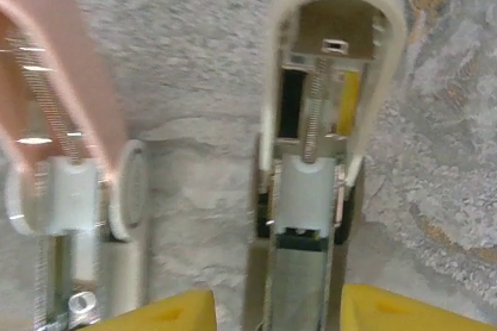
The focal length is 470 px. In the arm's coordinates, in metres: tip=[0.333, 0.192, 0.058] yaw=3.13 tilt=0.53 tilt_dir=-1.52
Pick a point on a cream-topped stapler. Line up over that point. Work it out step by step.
Cream-topped stapler: pixel (336, 31)
Where the gripper would land: (281, 283)
Offset right in the image ≈ 0.011 m
Offset up in the image ≈ 0.049 m
Image right, in the arm's axes = (cos(yaw), sin(yaw)) = (cos(3.13), sin(3.13)) = (-1.000, 0.012)
Image up, in the arm's axes = (-sin(yaw), cos(yaw)) = (-0.012, -1.000)
Move = offset right × image right + offset up × image up = 0.011 × (-1.000, 0.012) + 0.049 × (-0.012, -1.000) = (-0.012, -0.049) m
New position = tip + move = (0.333, 0.192) + (-0.012, -0.049) = (0.321, 0.143) m
Length of the move = √((-0.012)² + (-0.049)²) = 0.050 m
Lined up to begin with (within 0.02 m)? 0.050 ≥ 0.02, so no
